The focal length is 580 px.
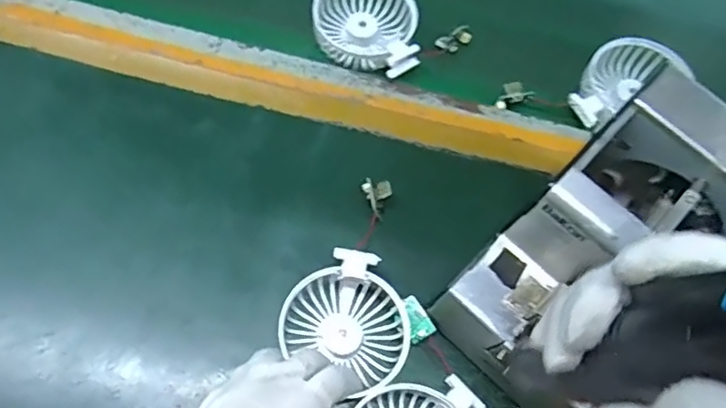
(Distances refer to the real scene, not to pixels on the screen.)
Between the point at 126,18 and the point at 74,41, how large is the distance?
0.050 meters

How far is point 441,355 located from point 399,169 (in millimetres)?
152

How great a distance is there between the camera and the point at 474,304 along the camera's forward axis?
0.362m

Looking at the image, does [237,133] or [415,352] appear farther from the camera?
[237,133]

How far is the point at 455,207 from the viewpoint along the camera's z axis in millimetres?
476

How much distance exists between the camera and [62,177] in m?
0.444

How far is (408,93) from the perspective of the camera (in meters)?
0.516

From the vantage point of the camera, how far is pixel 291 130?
19.29 inches

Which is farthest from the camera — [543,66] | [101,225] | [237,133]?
[543,66]

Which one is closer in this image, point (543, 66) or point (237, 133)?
point (237, 133)

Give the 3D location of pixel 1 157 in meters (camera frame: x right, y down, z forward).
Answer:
(-0.287, -0.038, 0.438)

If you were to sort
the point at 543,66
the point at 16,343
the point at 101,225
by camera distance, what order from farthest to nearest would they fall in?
the point at 543,66
the point at 101,225
the point at 16,343

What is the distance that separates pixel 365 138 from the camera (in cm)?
48.8

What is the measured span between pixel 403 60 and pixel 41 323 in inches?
13.93

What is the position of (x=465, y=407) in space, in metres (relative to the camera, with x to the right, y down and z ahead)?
(0.067, 0.136, 0.387)

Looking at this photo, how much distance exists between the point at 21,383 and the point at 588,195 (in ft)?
1.259

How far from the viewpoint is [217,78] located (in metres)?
0.498

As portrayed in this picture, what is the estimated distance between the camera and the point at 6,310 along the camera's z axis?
39.7 centimetres

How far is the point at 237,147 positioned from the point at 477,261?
0.223m

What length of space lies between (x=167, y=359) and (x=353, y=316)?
0.139 meters

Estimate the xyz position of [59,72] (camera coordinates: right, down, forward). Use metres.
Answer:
(-0.264, -0.114, 0.488)

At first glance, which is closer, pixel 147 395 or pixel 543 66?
pixel 147 395

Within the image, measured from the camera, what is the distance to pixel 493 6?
67.6cm
